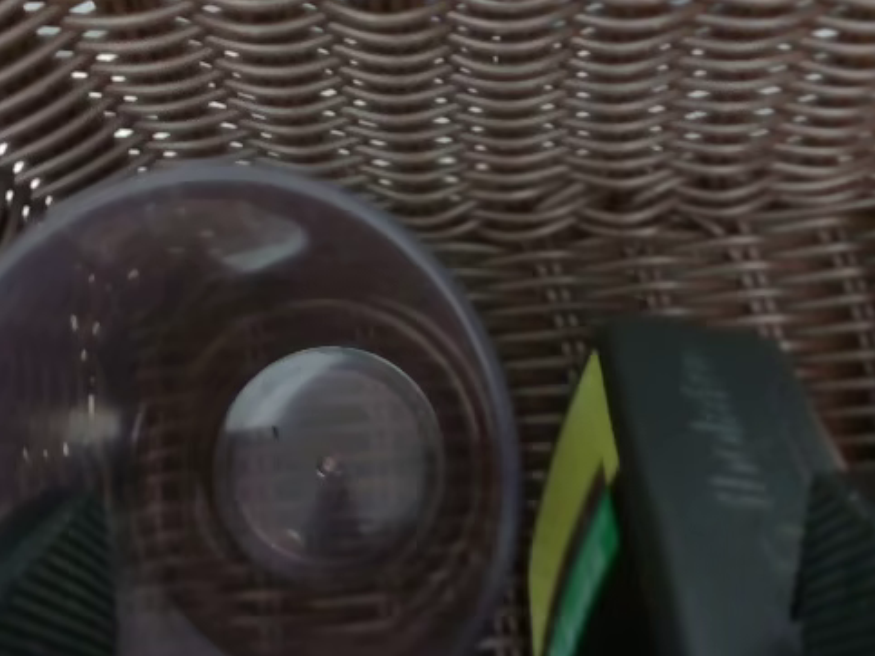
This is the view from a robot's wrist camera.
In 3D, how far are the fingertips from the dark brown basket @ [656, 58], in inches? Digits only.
4.2
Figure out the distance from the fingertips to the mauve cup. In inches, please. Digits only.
4.1
